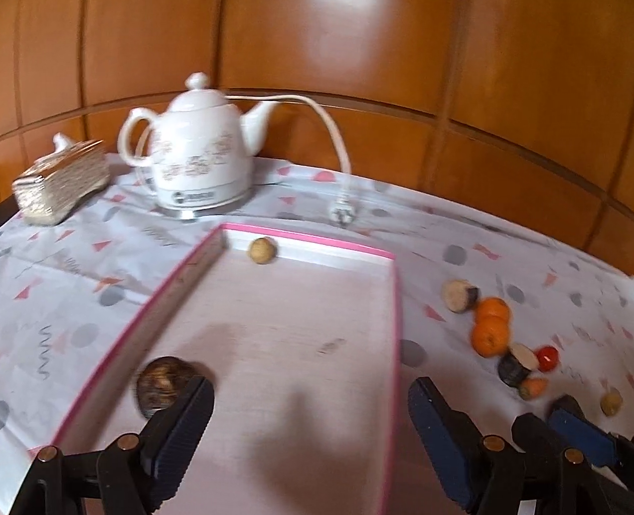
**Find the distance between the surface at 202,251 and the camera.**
28.4 centimetres.

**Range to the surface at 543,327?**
29.4 centimetres.

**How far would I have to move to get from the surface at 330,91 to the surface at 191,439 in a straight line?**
49.2 centimetres.

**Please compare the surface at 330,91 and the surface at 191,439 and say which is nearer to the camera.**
The surface at 191,439.

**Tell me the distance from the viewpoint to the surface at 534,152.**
41.1 centimetres.

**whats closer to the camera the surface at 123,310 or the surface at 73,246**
The surface at 123,310.

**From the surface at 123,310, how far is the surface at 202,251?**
9.6 centimetres.

